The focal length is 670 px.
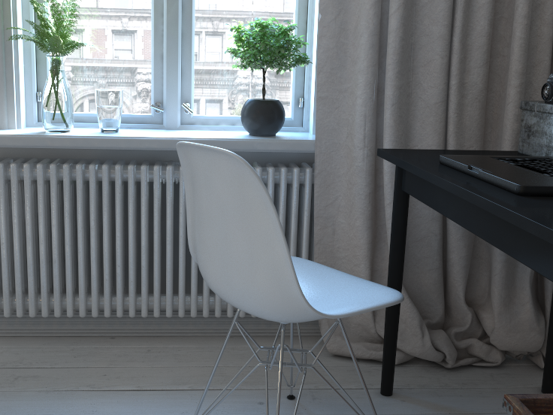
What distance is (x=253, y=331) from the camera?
2.50m

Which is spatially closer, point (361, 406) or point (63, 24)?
point (361, 406)

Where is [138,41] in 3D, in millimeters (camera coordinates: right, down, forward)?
(-502, -603, 2393)

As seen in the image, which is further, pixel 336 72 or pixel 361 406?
pixel 336 72

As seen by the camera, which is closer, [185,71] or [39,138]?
[39,138]

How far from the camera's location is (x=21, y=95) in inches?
89.7

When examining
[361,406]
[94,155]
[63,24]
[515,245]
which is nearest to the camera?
[515,245]

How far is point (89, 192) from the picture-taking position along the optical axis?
7.29ft

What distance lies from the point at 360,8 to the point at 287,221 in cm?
79

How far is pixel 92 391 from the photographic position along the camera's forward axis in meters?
2.02

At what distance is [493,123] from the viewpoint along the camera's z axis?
2273mm

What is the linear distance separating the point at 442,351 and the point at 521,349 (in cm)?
27

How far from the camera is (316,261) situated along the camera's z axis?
7.59 ft

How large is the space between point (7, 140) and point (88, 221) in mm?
409

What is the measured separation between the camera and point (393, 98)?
2116 mm

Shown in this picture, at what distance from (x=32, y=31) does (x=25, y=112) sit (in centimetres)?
29

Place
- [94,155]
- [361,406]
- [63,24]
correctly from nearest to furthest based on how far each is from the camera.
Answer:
[361,406] < [63,24] < [94,155]

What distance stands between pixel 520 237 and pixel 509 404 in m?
0.46

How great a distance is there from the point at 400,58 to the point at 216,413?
121cm

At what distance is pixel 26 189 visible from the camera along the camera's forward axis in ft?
7.19

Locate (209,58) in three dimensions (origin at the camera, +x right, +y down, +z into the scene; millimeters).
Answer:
(-248, -549, 2437)

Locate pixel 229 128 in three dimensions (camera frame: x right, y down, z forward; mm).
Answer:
(-174, -290, 2450)

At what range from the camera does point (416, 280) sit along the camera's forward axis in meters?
2.27
